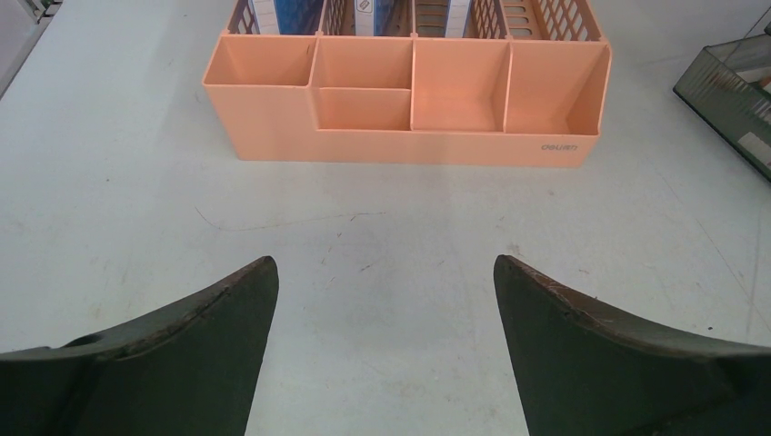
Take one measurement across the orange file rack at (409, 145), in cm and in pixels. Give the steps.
Real size ≈ 33.2 cm
Opposite edges: (203, 83), (607, 83)
Size in the image = 607 - 203 = 404 px
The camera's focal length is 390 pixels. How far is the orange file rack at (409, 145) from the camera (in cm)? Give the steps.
Depth = focal length * real size / size in the image = 390 * 33.2 / 404 = 32.0 cm
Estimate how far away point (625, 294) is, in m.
0.30
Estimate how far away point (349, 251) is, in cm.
32.0
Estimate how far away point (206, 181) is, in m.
0.36
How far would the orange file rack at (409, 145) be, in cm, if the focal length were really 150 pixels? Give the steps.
Depth = focal length * real size / size in the image = 150 * 33.2 / 404 = 12.3 cm
